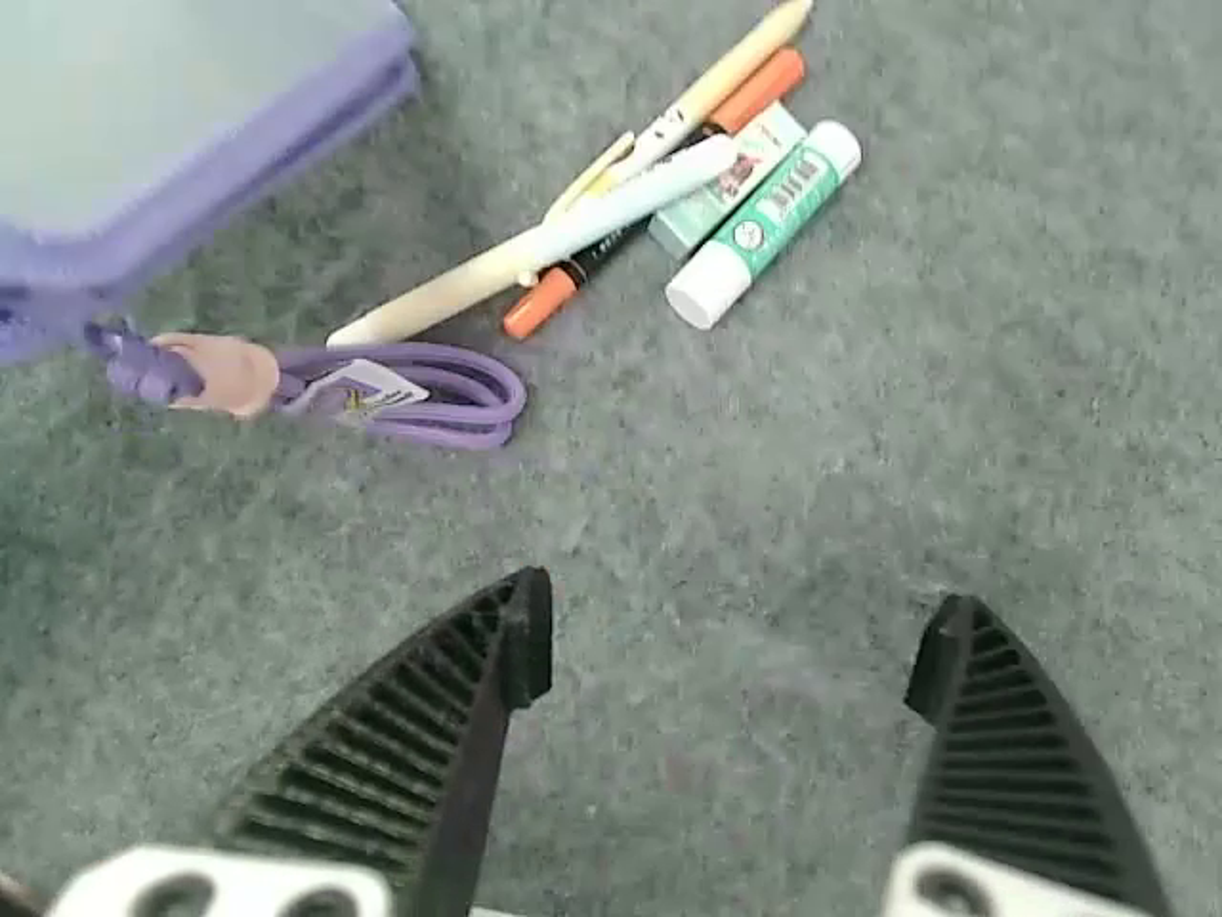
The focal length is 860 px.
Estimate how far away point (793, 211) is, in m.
0.285
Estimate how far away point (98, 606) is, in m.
0.254
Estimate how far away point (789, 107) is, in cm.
31.0
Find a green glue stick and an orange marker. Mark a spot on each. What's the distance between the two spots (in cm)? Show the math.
Green glue stick: at (821, 163), depth ~ 28.8 cm
Orange marker: at (783, 71), depth ~ 30.0 cm
Difference across the image ~ 3.7 cm
Depth difference = 30.0 - 28.8 = 1.2 cm
Total distance = sqrt(difference across the image**2 + depth difference**2) = sqrt(3.7**2 + 1.2**2) = 3.9 cm
